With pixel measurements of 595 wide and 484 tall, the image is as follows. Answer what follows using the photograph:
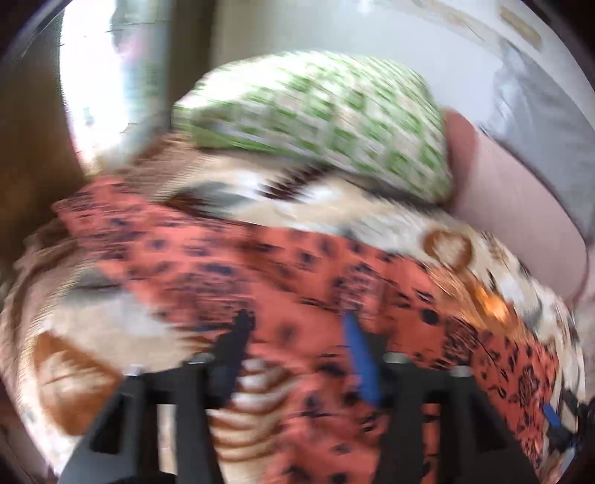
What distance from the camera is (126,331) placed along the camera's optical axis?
0.532 feet

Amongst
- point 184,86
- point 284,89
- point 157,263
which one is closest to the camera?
point 157,263

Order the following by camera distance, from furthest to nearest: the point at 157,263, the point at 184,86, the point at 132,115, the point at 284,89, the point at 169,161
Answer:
1. the point at 184,86
2. the point at 132,115
3. the point at 169,161
4. the point at 284,89
5. the point at 157,263

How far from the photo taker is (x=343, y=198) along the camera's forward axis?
344 mm

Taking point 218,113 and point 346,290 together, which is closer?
point 346,290

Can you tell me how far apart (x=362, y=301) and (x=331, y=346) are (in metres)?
0.061

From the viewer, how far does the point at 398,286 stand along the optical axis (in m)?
0.242

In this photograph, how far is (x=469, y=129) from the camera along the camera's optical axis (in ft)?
1.331

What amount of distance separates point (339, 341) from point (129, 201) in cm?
30.8

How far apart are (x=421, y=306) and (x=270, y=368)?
17.4 cm

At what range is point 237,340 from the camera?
0.283 ft

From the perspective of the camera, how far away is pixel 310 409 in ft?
0.475

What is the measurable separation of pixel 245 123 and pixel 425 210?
0.364 m

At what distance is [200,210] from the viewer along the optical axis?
28.1 cm

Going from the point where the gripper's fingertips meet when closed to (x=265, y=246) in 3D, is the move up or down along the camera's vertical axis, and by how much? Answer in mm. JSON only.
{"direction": "up", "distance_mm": 45}

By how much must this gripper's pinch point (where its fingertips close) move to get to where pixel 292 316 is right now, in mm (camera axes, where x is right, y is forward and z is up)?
(-4, 71, -19)

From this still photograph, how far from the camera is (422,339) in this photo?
200 millimetres

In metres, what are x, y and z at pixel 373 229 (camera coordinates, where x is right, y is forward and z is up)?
(0.113, 0.319, 0.039)

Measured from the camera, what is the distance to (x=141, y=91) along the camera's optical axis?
46.6cm

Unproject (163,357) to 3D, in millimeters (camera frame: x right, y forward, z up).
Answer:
(-116, 160, -88)

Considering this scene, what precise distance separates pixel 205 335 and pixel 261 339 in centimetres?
5.0

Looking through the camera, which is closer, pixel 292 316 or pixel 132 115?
pixel 292 316

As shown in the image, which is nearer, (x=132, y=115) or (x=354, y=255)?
(x=354, y=255)

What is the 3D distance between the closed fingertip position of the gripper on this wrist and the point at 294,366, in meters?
0.069

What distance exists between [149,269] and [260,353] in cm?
13.8

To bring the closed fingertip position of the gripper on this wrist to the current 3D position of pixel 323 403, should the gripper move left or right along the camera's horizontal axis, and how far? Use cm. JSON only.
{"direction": "right", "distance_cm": 2.1}

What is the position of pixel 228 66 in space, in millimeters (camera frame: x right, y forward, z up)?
(-144, 342, 402)
